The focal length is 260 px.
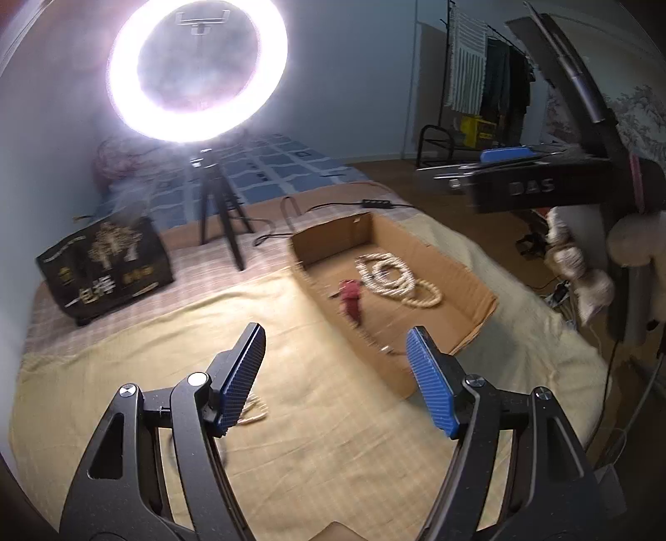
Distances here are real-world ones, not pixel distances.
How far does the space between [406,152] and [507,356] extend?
2.19m

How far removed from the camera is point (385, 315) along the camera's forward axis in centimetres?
32.9

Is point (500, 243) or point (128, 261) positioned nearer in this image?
point (128, 261)

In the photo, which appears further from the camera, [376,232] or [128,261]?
[376,232]

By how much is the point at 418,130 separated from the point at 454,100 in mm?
543

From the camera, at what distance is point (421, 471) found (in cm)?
17.6

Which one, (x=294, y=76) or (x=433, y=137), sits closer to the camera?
(x=294, y=76)

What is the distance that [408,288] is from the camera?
1.156 feet

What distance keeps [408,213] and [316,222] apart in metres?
0.21

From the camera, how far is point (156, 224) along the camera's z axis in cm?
53.5

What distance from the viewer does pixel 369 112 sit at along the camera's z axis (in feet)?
5.70

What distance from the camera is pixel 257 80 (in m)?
0.29

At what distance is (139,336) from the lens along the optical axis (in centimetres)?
27.7

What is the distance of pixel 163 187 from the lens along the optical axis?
0.76 m

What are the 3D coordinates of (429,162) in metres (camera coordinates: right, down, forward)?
(0.814, -0.844, 1.948)

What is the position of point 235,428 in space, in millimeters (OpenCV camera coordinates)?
(-100, 169, 208)

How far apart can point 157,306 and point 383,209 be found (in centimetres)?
49.9
